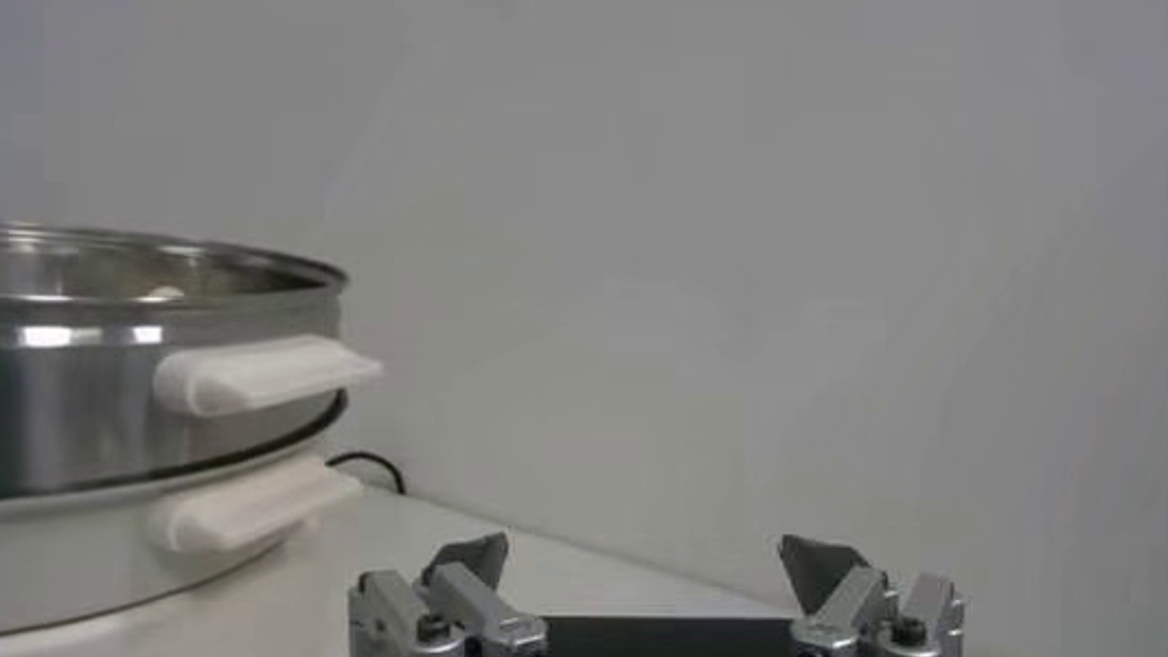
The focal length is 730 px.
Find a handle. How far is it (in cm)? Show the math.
Location: (218, 379)
Endpoints: (154, 388), (378, 361)
Size in the image = sqrt((378 - 154)^2 + (388 - 361)^2) = 226 px
Physical size ≈ 9.3 cm
Distance = focal length * physical size / size in the image = 730 * 9.3 / 226 = 30.0 cm
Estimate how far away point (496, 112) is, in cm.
57.6
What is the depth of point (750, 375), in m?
0.53
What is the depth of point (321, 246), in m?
0.66
